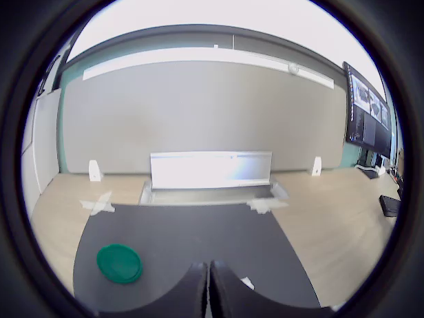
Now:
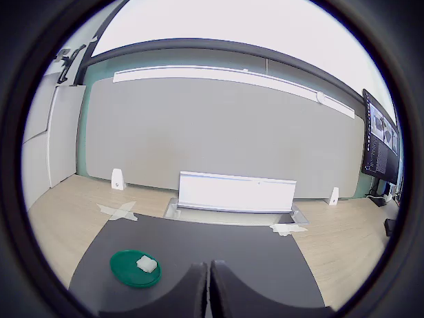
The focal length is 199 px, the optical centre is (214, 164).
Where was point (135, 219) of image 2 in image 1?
[113, 210]
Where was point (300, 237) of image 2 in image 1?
[281, 214]
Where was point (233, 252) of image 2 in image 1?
[210, 236]
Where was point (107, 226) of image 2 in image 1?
[90, 222]
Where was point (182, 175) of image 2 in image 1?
[152, 157]
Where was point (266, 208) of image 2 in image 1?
[242, 183]
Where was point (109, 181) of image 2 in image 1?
[87, 174]
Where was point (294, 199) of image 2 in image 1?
[272, 171]
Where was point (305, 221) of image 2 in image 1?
[285, 195]
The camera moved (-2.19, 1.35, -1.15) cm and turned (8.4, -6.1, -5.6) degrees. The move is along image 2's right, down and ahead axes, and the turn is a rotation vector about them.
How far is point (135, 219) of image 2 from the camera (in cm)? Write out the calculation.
Same point in image 1: (113, 210)
Lens distortion: too large to triangulate
Depth by eye ≈ 36.8 cm
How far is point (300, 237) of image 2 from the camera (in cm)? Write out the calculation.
Same point in image 1: (281, 214)
Lens distortion: too large to triangulate
Depth by eye ≈ 35.2 cm
